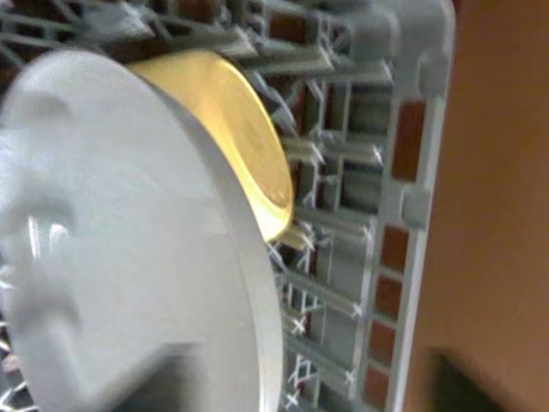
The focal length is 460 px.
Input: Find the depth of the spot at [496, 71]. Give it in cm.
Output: ~45.2 cm
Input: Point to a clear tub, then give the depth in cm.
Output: not found
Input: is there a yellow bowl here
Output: yes
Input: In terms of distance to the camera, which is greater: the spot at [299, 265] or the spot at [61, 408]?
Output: the spot at [299, 265]
